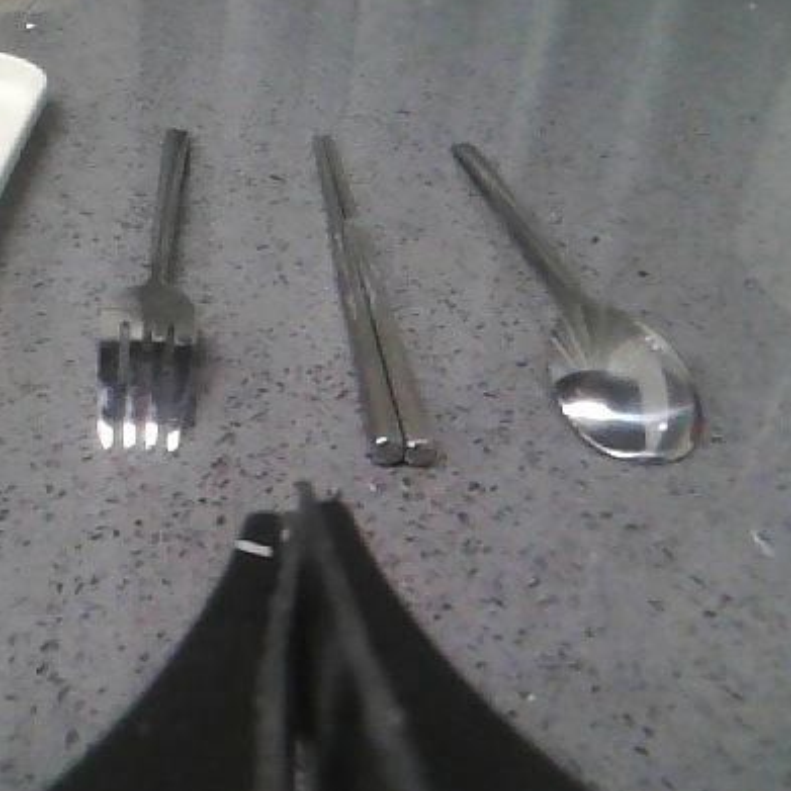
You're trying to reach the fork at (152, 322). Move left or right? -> left
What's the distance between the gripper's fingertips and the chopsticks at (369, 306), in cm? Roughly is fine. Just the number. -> 16
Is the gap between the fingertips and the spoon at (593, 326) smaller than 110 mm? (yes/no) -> No.
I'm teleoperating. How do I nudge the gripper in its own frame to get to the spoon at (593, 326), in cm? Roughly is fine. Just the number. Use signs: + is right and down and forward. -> 8, 3, 16
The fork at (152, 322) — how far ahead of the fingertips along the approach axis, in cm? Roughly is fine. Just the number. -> 13
